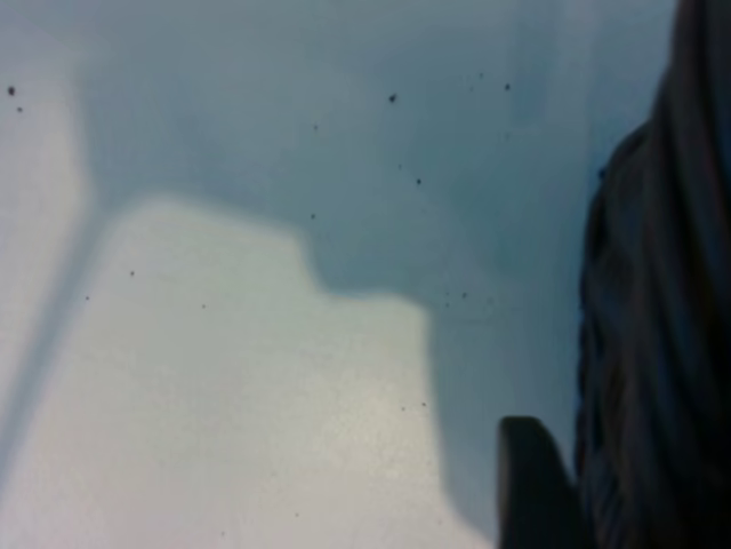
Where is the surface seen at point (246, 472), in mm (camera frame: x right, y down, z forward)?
(-36, 61, 169)

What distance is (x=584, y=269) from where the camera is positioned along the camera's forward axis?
0.518 feet

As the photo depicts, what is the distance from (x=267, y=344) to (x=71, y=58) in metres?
0.09

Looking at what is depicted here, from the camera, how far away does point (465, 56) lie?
0.14m

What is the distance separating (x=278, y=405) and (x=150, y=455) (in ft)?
0.13

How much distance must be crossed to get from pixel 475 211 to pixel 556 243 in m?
0.02

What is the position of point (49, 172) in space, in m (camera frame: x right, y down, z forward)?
(-0.080, -0.022, 0.148)

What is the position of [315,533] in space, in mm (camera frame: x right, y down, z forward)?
(-17, 80, 174)

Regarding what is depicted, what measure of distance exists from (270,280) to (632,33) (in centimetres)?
10.9

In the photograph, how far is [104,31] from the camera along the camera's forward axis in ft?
0.46

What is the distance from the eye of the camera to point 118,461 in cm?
16.7

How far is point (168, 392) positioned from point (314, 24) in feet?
0.34

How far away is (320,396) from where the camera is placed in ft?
0.54

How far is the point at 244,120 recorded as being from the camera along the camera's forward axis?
0.15 m

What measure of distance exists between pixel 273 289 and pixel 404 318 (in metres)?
0.04

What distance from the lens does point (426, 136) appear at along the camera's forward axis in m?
0.15

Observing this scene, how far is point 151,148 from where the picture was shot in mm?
147

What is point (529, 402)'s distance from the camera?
16.7cm
